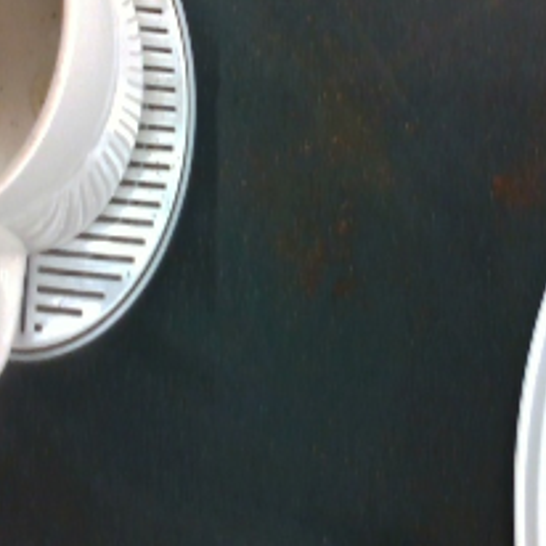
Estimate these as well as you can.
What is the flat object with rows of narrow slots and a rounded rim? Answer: A slotted drip tray
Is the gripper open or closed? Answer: It can't be told from this photo, because no gripper fingers are clearly in view.
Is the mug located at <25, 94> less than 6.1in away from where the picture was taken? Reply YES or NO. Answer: NO
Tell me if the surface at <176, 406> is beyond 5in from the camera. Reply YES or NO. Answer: YES
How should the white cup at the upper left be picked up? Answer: Grip it gently by its handle or rim and lift it straight up, keeping it level.
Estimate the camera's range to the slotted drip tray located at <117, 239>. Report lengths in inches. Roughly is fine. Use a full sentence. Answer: From the lens, the slotted drip tray located at <117, 239> is about 11in away.
